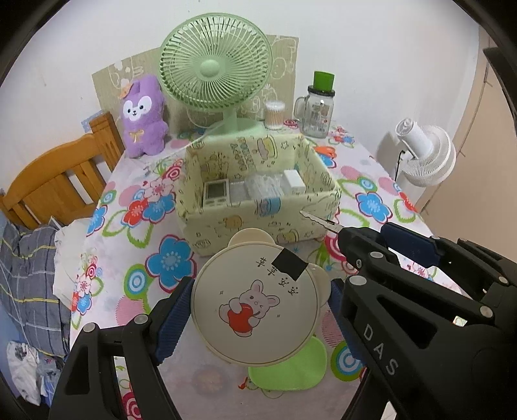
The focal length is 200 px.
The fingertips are 12.7 cm off the table.
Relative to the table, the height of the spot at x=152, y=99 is 14.3 cm.
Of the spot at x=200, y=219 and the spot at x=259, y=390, the spot at x=259, y=390 is lower.
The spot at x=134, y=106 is 14.4 cm above the table.
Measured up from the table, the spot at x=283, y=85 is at 11.5 cm.
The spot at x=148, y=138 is 5.2 cm above the table.
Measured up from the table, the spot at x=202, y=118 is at 3.2 cm.
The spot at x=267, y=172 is 2.7 cm above the table.
